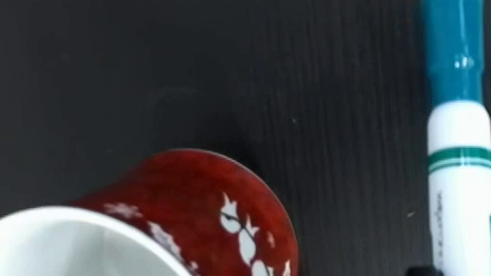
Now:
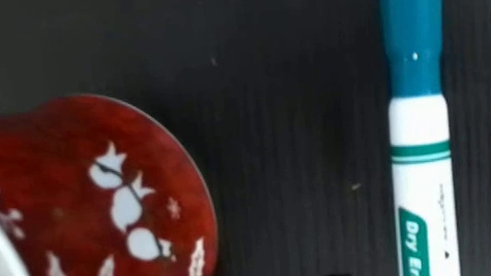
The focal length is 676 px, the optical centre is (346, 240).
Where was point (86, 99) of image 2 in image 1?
[191, 155]
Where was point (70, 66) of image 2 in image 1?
[174, 127]
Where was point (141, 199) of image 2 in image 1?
[253, 237]
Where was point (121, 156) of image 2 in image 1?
[234, 204]
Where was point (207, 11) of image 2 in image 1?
[289, 82]
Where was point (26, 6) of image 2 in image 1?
[136, 81]
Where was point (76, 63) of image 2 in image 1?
[179, 125]
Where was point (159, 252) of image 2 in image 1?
out of view
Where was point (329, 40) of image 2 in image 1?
[387, 103]
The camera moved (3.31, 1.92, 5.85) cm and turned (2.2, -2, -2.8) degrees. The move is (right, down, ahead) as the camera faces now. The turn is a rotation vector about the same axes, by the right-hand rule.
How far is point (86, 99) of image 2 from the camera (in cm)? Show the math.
Match in image 1: (191, 155)
Lens distortion: small
Without the rotation = (191, 155) rotated by (-2.2, 2, 2.8) degrees = (220, 175)
Disparity in x = 220 - 86 = 134 px
Pixels from centre = 220 - 346 = -126 px
Depth = (focal length · move right - pixels from centre · move ahead) / disparity = (676 · 3.31 - (-126) · 5.85) / 134 = (2237.56 - (-737.1)) / 134 = 2974.66 / 134 = 22.2 cm
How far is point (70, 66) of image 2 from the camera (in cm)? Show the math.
Match in image 1: (174, 127)
Lens distortion: small
Without the rotation = (174, 127) rotated by (-2.2, 2, 2.8) degrees = (205, 147)
Disparity in x = 205 - 70 = 135 px
Pixels from centre = 205 - 346 = -141 px
Depth = (focal length · move right - pixels from centre · move ahead) / disparity = (676 · 3.31 - (-141) · 5.85) / 135 = (2237.56 - (-824.85)) / 135 = 3062.41 / 135 = 22.7 cm
